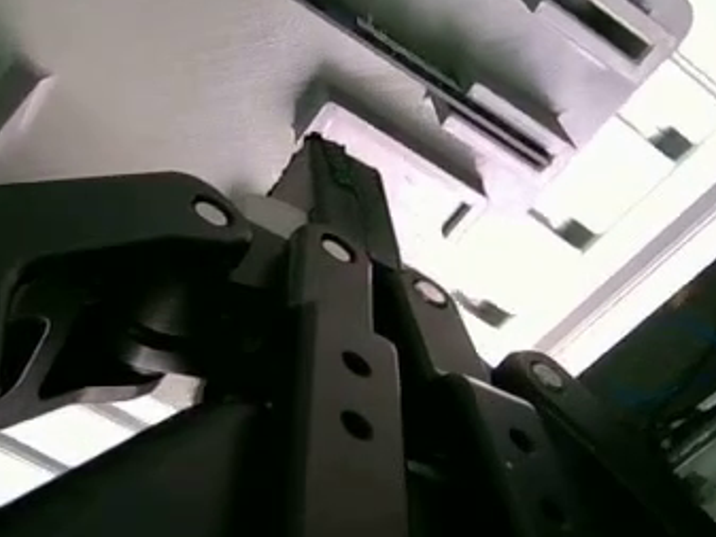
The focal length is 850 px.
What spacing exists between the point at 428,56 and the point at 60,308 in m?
0.16

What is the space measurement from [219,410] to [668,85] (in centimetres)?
20.4

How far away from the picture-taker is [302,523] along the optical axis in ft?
0.23

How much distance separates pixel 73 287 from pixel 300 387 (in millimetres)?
32

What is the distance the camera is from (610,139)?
0.853 ft

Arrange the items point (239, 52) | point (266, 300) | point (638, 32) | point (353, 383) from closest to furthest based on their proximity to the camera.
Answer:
point (353, 383), point (266, 300), point (638, 32), point (239, 52)

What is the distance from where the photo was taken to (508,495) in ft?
0.29

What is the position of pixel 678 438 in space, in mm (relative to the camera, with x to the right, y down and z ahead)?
(470, 250, 1302)

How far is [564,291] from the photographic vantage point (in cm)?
29.1

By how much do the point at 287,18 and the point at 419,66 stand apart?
3.8 cm

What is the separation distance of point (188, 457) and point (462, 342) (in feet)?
0.17

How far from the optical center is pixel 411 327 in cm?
12.1

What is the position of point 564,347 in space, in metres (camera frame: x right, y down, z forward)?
(0.071, 0.027, 0.303)

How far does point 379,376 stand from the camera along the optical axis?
9.8 centimetres

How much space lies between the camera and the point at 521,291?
0.952 feet

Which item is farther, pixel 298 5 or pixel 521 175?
pixel 521 175

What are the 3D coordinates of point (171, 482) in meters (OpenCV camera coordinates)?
(-0.017, 0.020, 0.077)

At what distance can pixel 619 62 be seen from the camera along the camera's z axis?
0.22 meters

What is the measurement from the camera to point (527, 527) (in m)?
0.09

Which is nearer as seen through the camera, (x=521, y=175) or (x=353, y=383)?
(x=353, y=383)

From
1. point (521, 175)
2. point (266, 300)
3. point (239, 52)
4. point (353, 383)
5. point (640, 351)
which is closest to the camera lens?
point (353, 383)

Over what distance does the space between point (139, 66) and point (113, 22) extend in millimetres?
14

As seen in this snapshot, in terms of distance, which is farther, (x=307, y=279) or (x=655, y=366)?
(x=655, y=366)
